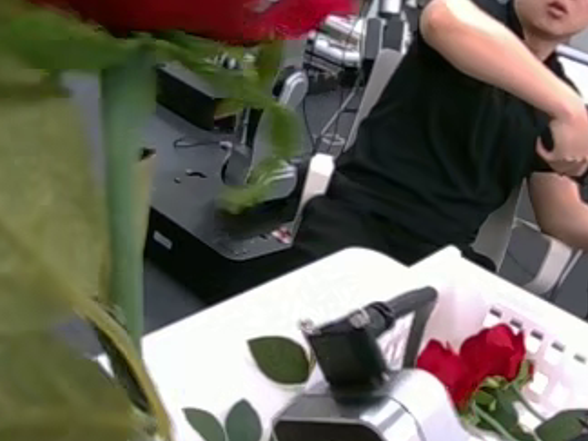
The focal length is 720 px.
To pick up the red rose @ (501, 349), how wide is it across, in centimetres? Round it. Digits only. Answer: 5
